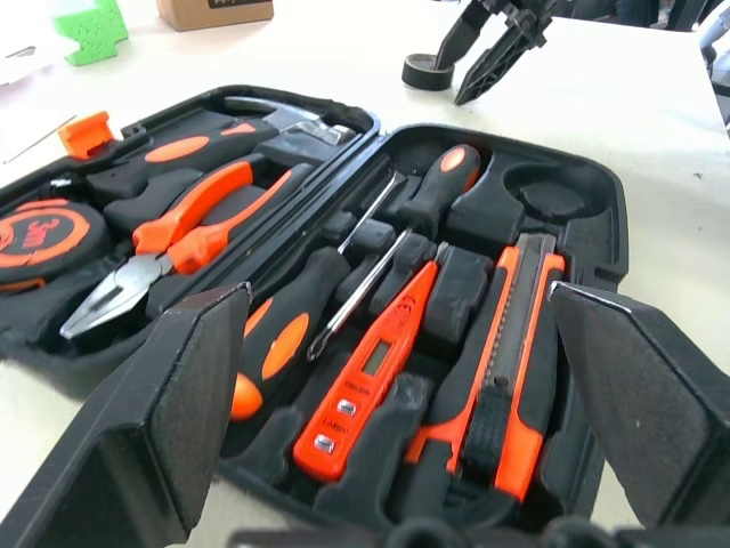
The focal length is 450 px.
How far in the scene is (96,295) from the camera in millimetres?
187

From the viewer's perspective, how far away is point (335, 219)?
0.230 meters

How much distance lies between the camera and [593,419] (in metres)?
0.085

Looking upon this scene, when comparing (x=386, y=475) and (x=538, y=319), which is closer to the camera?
(x=386, y=475)

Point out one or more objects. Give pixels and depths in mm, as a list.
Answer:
- tape measure (40,233): 213 mm
- utility knife (514,353): 171 mm
- hammer (291,113): 318 mm
- slim orange tester (365,376): 162 mm

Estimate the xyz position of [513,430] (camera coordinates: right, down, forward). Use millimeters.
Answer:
(49, 51, 146)

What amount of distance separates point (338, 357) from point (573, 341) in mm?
100

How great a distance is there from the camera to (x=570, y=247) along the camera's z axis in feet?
0.702

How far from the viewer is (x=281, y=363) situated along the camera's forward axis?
0.543ft

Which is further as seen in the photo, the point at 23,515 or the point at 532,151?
the point at 532,151

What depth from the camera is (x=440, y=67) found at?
1.317ft

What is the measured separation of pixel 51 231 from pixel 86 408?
0.194 meters

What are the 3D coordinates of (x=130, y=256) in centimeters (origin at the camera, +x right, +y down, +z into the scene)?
(-11.1, -0.8, 21.3)

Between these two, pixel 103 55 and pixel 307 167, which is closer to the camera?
pixel 307 167

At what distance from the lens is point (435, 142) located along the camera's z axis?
293 mm

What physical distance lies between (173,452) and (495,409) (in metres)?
0.115

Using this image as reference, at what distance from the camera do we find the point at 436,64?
16.03 inches

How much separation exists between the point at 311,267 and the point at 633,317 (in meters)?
0.143
